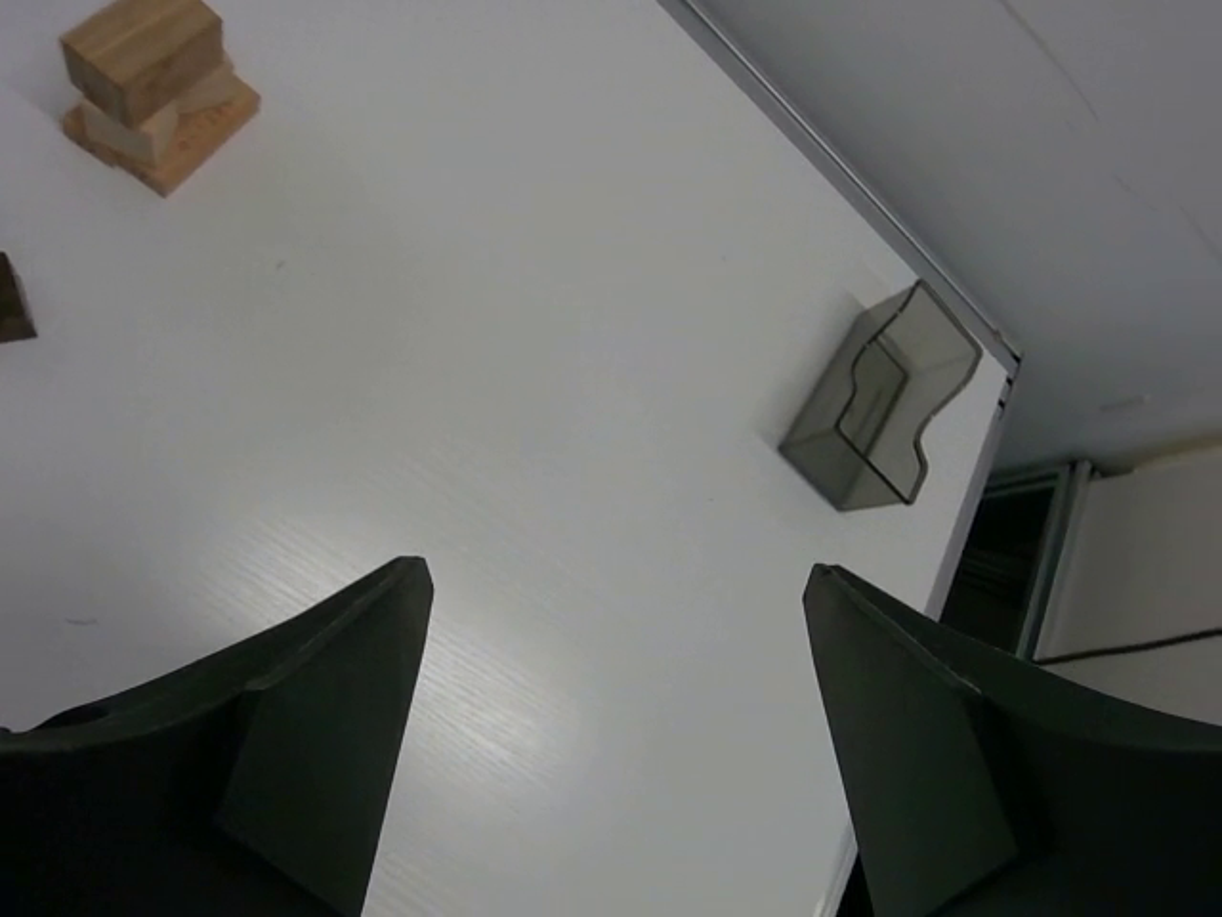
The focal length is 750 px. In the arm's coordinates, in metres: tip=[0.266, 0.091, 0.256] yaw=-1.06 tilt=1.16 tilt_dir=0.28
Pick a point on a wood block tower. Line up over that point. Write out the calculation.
Wood block tower: at (149, 67)
Going straight down, the gripper lands at: (368, 629)
Offset right in the picture ≈ -0.122 m
Offset up in the picture ≈ 0.230 m
Picture right, in the arm's axes = (cos(yaw), sin(yaw)) = (cos(-1.06), sin(-1.06)) = (0.489, -0.872)
Picture up, in the arm's axes = (-sin(yaw), cos(yaw)) = (0.872, 0.489)
Move = offset right * picture right + offset up * picture up = -0.122 * (0.489, -0.872) + 0.230 * (0.872, 0.489) = (0.141, 0.219) m
New position = tip + move = (0.266, 0.091) + (0.141, 0.219) = (0.407, 0.310) m
Length of the move = sqrt(0.141^2 + 0.219^2) = 0.260 m
Lined up before the move (within 0.02 m)? 0.260 >= 0.02, so no
